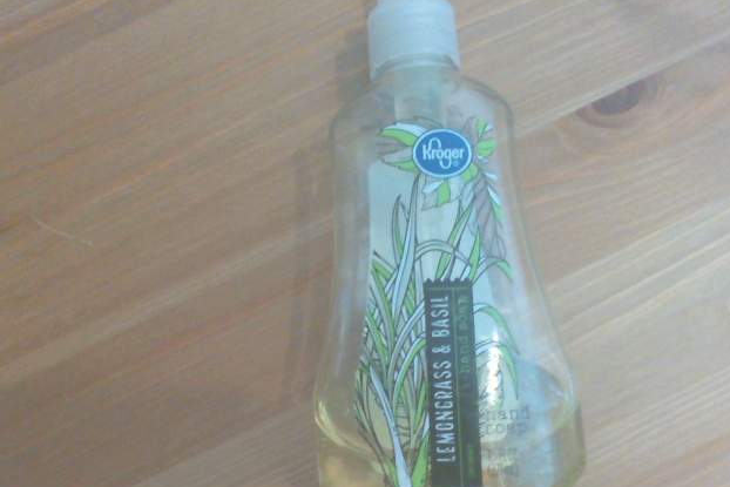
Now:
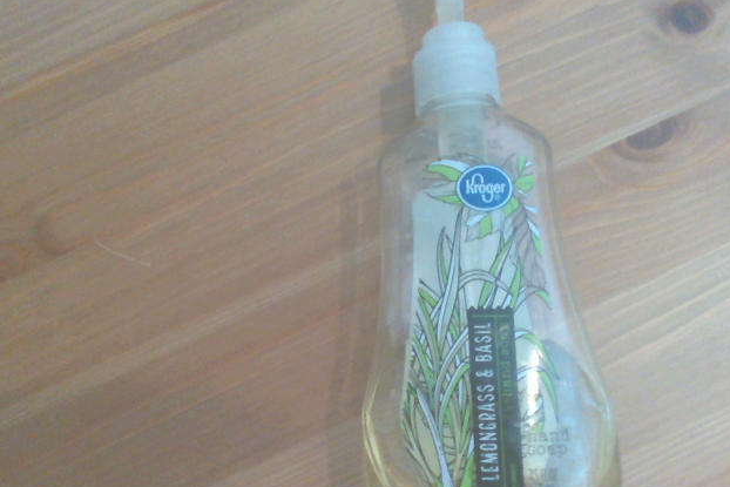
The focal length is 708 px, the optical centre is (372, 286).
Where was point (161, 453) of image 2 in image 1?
[106, 440]
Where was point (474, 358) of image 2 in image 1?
[431, 333]
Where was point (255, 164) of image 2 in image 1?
[203, 135]
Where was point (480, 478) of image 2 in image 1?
[435, 459]
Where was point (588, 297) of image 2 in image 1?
[554, 270]
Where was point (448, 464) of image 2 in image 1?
[402, 445]
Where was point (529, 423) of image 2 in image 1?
[488, 400]
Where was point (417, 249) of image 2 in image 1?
[369, 219]
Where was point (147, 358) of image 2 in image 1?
[90, 341]
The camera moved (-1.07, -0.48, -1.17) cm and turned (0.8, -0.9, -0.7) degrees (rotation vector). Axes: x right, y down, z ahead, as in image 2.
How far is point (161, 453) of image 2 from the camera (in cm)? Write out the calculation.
In image 1: (106, 440)
Lens distortion: small
Corrected for the turn = (106, 440) rotated by (-0.8, 0.9, 0.7) degrees = (116, 446)
Disparity in x = 116 - 161 = -45 px
Pixels from centre = 116 - 372 = -256 px
Depth = (focal length · move right - pixels from centre · move ahead) / disparity = (708 · (-1.07) - (-256) · (-1.17)) / (-45) = (-757.56 - 299.52) / (-45) = -1057.08 / (-45) = 23.5 cm
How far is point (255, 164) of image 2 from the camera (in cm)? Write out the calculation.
In image 1: (203, 135)
Lens distortion: small
Corrected for the turn = (203, 135) rotated by (-0.8, 0.9, 0.7) degrees = (217, 144)
Disparity in x = 217 - 255 = -38 px
Pixels from centre = 217 - 372 = -155 px
Depth = (focal length · move right - pixels from centre · move ahead) / disparity = (708 · (-1.07) - (-155) · (-1.17)) / (-38) = (-757.56 - 181.35) / (-38) = -938.91 / (-38) = 24.7 cm
